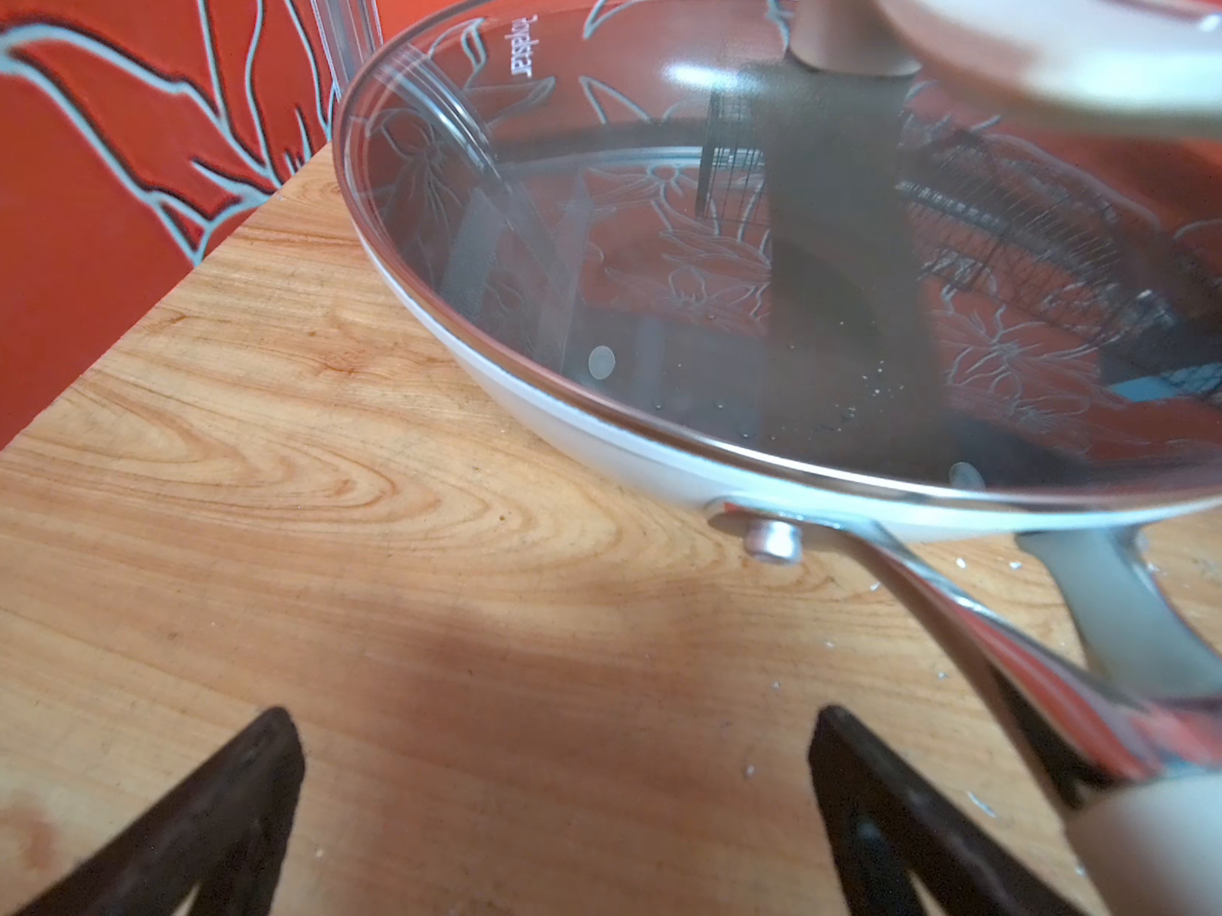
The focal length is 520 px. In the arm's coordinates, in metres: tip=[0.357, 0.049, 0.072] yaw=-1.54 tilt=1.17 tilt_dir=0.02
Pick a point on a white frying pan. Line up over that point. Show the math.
White frying pan: pixel (549, 415)
Where the gripper would land: (552, 786)
Gap right in the picture ≈ -0.001 m
Gap up in the picture ≈ 0.047 m
Picture right, in the arm's axes = (cos(yaw), sin(yaw)) = (cos(-1.54), sin(-1.54)) = (0.031, -1.000)
Picture up, in the arm's axes = (-sin(yaw), cos(yaw)) = (1.000, 0.031)
Move = gap right × picture right + gap up × picture up = -0.001 × (0.031, -1.000) + 0.047 × (1.000, 0.031) = (0.047, 0.002) m
Goal = tip + move = (0.357, 0.049) + (0.047, 0.002) = (0.404, 0.051) m
Length of the move = √(0.047² + 0.002²) = 0.047 m
Lined up before moving (within 0.02 m)? 0.047 ≥ 0.02, so no
